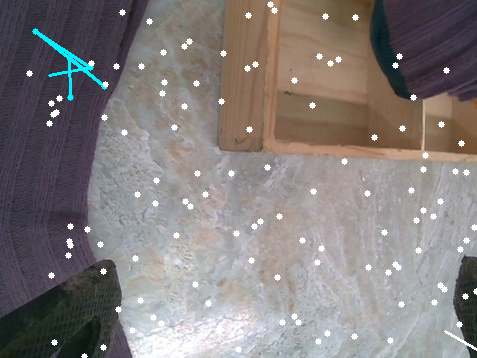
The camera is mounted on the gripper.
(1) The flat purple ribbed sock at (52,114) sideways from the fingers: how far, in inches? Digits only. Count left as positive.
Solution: 3.8
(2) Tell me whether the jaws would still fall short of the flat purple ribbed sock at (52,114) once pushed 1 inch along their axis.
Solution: yes
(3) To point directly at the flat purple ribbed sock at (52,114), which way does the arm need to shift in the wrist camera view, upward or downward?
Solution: up
